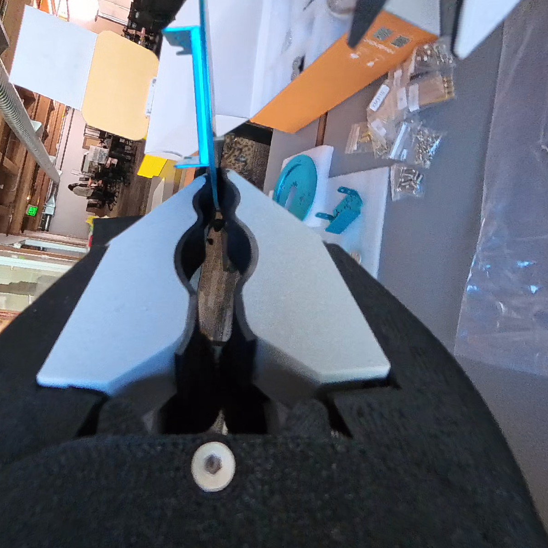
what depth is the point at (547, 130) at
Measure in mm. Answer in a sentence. From the viewpoint of this photo, the point at (547, 130) is 297 millimeters away.
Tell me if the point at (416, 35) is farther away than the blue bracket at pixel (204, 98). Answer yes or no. Yes.
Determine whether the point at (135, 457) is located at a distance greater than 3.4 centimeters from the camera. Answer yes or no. Yes.
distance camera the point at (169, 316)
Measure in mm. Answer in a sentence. The point at (169, 316) has a depth from the camera of 76 millimeters.
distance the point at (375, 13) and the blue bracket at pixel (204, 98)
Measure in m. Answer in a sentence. From the point at (375, 13) to the blue bracket at pixel (204, 98) it is 0.115 meters.
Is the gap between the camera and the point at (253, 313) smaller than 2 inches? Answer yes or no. No.
